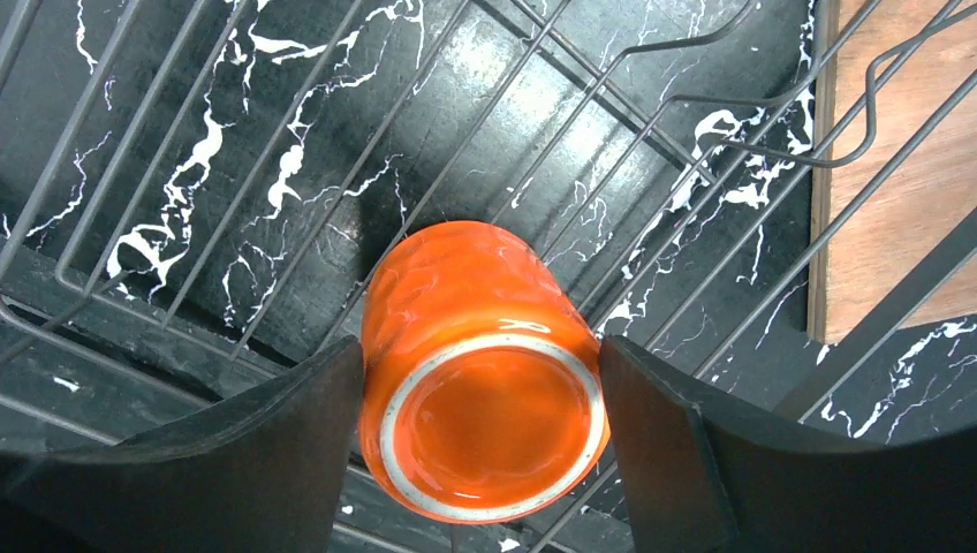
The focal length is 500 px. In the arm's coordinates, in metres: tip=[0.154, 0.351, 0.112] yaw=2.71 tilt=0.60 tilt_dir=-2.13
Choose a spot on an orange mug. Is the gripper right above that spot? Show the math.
Orange mug: pixel (486, 431)
Where the gripper would land: (483, 345)
Offset right in the picture ≈ 0.000 m
Offset up in the picture ≈ -0.026 m
Picture right, in the arm's axes = (cos(yaw), sin(yaw)) = (cos(2.71), sin(2.71)) = (-0.908, 0.418)
Picture up, in the arm's axes = (-sin(yaw), cos(yaw)) = (-0.418, -0.908)
Move = offset right × picture right + offset up × picture up = 0.000 × (-0.908, 0.418) + (-0.026) × (-0.418, -0.908) = (0.011, 0.024) m
New position = tip + move = (0.154, 0.351) + (0.011, 0.024) = (0.165, 0.375) m
Distance to move = √(0.011² + 0.024²) = 0.026 m
Lined up (within 0.02 m)? 0.026 ≥ 0.02, so no
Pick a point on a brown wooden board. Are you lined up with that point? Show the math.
Brown wooden board: pixel (921, 202)
Where the gripper would land: (483, 345)
Offset right in the picture ≈ 0.225 m
Offset up in the picture ≈ 0.031 m
Picture right, in the arm's axes = (cos(yaw), sin(yaw)) = (cos(2.71), sin(2.71)) = (-0.908, 0.418)
Picture up, in the arm's axes = (-sin(yaw), cos(yaw)) = (-0.418, -0.908)
Move = offset right × picture right + offset up × picture up = 0.225 × (-0.908, 0.418) + 0.031 × (-0.418, -0.908) = (-0.217, 0.066) m
New position = tip + move = (0.154, 0.351) + (-0.217, 0.066) = (-0.063, 0.417) m
Distance to move = √((-0.217)² + 0.066²) = 0.227 m
Lined up (within 0.02 m)? 0.227 ≥ 0.02, so no
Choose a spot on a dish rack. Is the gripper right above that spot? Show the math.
Dish rack: pixel (947, 256)
Where the gripper would land: (483, 345)
Offset right in the picture ≈ 0.146 m
Offset up in the picture ≈ 0.024 m
Picture right, in the arm's axes = (cos(yaw), sin(yaw)) = (cos(2.71), sin(2.71)) = (-0.908, 0.418)
Picture up, in the arm's axes = (-sin(yaw), cos(yaw)) = (-0.418, -0.908)
Move = offset right × picture right + offset up × picture up = 0.146 × (-0.908, 0.418) + 0.024 × (-0.418, -0.908) = (-0.143, 0.039) m
New position = tip + move = (0.154, 0.351) + (-0.143, 0.039) = (0.011, 0.390) m
Distance to move = √((-0.143)² + 0.039²) = 0.148 m
Lined up (within 0.02 m)? 0.148 ≥ 0.02, so no
